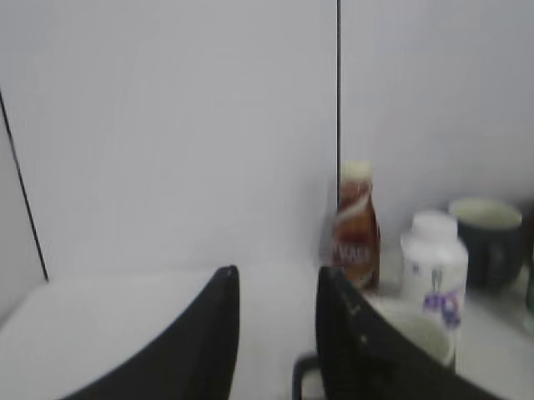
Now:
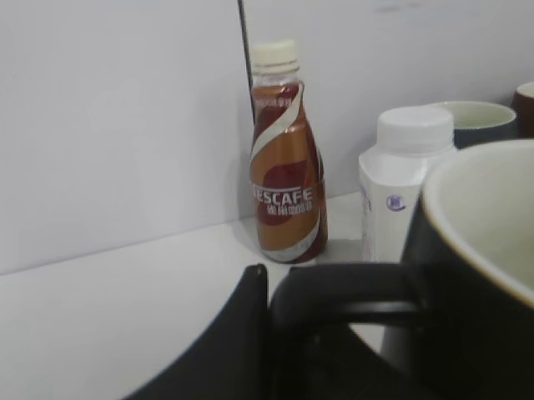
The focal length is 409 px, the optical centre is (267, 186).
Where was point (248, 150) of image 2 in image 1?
[332, 215]
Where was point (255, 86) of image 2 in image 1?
[342, 184]
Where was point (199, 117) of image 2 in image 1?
[303, 189]
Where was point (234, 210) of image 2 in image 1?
[316, 251]
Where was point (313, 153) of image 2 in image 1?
[374, 227]
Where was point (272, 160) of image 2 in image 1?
[347, 228]
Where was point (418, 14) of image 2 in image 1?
[462, 136]
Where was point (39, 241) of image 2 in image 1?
[195, 253]
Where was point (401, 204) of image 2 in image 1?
[419, 272]
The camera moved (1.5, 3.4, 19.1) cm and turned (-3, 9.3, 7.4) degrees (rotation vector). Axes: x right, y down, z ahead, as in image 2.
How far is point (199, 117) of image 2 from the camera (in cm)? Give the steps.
Same point in image 1: (303, 189)
Lens distortion: small
With the camera's turn undone = (303, 189) rotated by (3, -9.3, -7.4) degrees = (235, 167)
Shift in y = 167 - 117 = 50 px
Pixels from centre = 167 - 186 = -19 px
Depth = (focal length · move down - pixels from centre · move ahead) / shift = (409 · 3.4 - (-19) · 19.1) / 50 = (1390.6 - (-362.9)) / 50 = 1753.5 / 50 = 35.1 cm
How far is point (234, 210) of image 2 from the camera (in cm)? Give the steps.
Same point in image 1: (316, 251)
Lens distortion: small
With the camera's turn undone = (316, 251) rotated by (3, -9.3, -7.4) degrees = (256, 226)
Shift in x = 256 - 234 = 22 px
Pixels from centre = 256 - 267 = -11 px
Depth = (focal length · move right - pixels from centre · move ahead) / shift = (409 · 1.5 - (-11) · 19.1) / 22 = (613.5 - (-210.1)) / 22 = 823.6 / 22 = 37.4 cm
